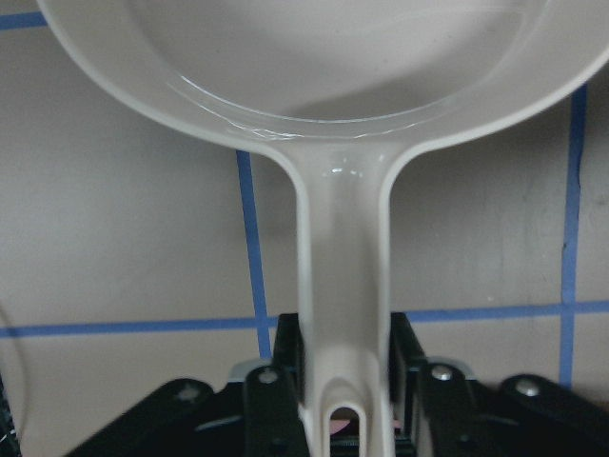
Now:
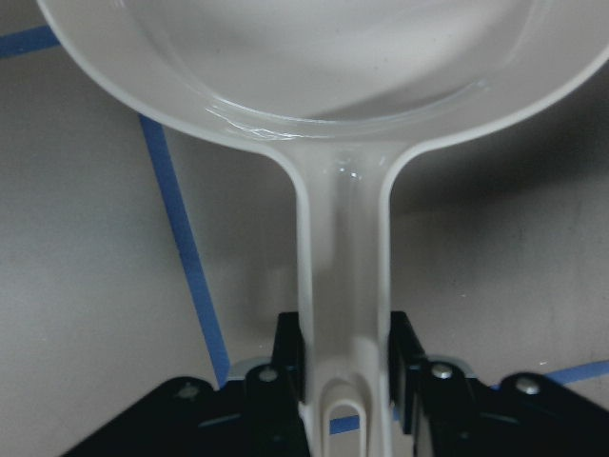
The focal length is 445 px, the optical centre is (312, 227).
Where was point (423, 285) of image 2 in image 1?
[406, 224]
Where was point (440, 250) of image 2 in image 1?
[422, 200]
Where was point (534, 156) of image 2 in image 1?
[502, 138]
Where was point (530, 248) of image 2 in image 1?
[491, 208]
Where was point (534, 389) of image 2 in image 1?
on the gripper
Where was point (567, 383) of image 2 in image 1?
[508, 318]
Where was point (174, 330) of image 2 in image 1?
[220, 232]
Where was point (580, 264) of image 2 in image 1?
[528, 226]
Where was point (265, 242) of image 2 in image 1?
hidden
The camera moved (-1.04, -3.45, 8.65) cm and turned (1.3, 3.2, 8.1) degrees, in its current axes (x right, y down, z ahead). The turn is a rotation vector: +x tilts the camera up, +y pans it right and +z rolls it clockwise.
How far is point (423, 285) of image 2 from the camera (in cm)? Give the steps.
In image 1: (406, 224)
Lens distortion: small
Corrected for the turn = (406, 224) rotated by (-1.3, -3.2, -8.1) degrees = (380, 223)
Shift in y = 223 - 285 = -62 px
Pixels from centre = 223 - 227 = -4 px
Depth = (focal length * move down - pixels from centre * move ahead) / shift = (445 * (-3.45) - (-4) * 8.65) / (-62) = (-1535.25 - (-34.6)) / (-62) = -1500.65 / (-62) = 24.2 cm
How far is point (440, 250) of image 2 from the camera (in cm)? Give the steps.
In image 1: (422, 200)
Lens distortion: small
Corrected for the turn = (422, 200) rotated by (-1.3, -3.2, -8.1) degrees = (392, 197)
Shift in y = 197 - 250 = -53 px
Pixels from centre = 197 - 227 = -30 px
Depth = (focal length * move down - pixels from centre * move ahead) / shift = (445 * (-3.45) - (-30) * 8.65) / (-53) = (-1535.25 - (-259.5)) / (-53) = -1275.75 / (-53) = 24.1 cm
